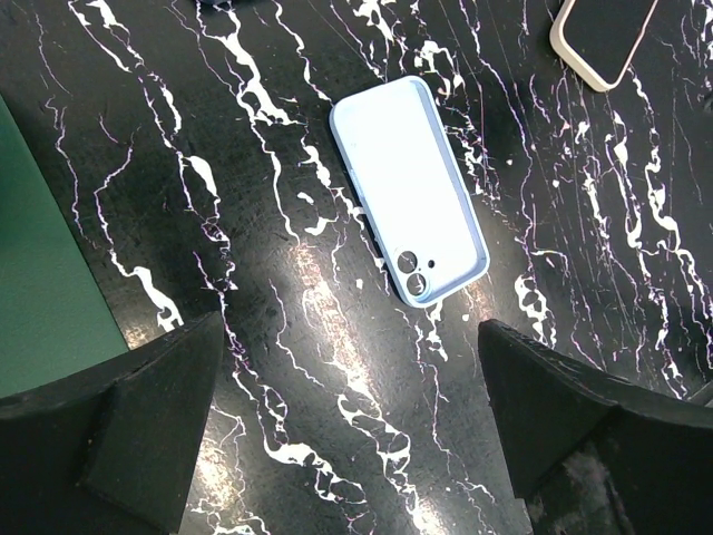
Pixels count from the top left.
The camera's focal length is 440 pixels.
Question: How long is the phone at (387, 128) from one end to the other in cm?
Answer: 15.2 centimetres

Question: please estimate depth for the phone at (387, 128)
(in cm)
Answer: 29.8 centimetres

